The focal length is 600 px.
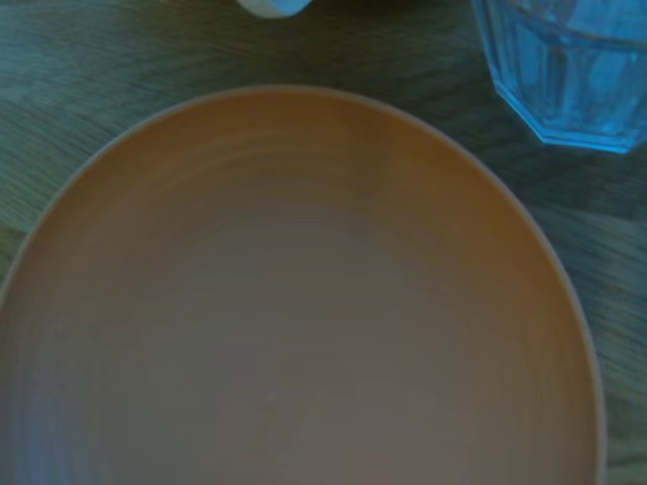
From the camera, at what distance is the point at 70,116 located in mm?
246

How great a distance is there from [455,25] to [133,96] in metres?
0.125

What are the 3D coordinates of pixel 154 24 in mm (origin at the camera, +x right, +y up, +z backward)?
(-70, 87, -240)

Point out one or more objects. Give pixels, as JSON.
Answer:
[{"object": "clear glass", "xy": [566, 71]}, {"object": "plate", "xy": [293, 304]}]

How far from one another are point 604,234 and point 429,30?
0.090m

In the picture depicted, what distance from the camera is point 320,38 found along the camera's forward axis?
0.220 meters

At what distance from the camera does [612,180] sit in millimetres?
189

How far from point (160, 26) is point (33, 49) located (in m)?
0.060

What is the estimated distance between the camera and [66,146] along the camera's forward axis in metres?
0.245

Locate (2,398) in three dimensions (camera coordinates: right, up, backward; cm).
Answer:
(-11.3, -5.3, -21.0)

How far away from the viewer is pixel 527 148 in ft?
0.645

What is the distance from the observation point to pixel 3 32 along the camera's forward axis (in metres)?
0.261

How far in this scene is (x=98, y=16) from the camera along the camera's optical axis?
24.8 cm

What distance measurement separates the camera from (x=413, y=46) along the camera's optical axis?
8.32 inches
